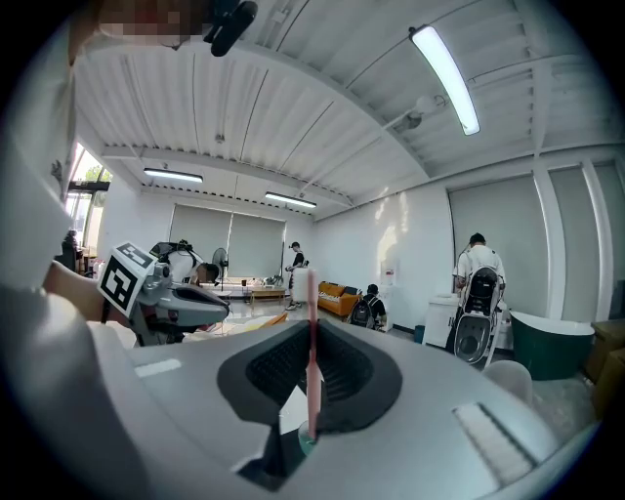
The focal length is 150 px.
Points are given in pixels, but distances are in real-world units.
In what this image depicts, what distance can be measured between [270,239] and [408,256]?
3663 mm

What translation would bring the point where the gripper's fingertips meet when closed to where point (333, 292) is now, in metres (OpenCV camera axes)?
(0.482, 1.079, 3.455)

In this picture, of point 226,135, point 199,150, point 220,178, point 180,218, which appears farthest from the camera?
point 180,218

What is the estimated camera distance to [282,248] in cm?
458.7

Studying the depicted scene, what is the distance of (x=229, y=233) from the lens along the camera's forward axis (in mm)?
3791

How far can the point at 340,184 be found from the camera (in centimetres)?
284.3

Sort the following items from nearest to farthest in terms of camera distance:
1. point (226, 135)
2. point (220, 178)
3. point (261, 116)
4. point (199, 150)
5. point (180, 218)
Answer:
point (261, 116) < point (226, 135) < point (199, 150) < point (220, 178) < point (180, 218)

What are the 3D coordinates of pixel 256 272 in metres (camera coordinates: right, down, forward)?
(-1.725, 0.766, 4.162)

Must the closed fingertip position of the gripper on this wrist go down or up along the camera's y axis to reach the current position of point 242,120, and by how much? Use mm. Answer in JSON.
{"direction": "up", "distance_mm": 1567}

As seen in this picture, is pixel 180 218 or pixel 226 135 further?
pixel 180 218

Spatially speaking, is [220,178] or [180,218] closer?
[220,178]

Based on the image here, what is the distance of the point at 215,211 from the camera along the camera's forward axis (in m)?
3.60

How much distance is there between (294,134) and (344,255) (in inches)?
114.40

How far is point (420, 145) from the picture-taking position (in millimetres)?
1474

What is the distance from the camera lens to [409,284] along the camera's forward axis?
2.29 metres

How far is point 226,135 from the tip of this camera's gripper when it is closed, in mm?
2424

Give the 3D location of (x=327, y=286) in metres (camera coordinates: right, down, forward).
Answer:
(0.359, 1.075, 3.914)

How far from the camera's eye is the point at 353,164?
217.6 centimetres

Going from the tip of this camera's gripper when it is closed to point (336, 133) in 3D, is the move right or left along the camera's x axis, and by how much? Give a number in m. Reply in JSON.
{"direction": "right", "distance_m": 0.282}

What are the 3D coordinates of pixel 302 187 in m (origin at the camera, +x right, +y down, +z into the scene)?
(-0.240, -1.187, 2.770)

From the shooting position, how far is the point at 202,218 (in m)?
3.43

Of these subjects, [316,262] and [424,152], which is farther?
[316,262]

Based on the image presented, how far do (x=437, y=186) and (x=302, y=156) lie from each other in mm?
2297

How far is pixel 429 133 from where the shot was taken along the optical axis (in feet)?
4.07

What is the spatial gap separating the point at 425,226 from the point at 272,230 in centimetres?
392.0

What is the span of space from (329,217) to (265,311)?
3.12 meters

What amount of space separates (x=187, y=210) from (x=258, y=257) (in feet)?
8.00
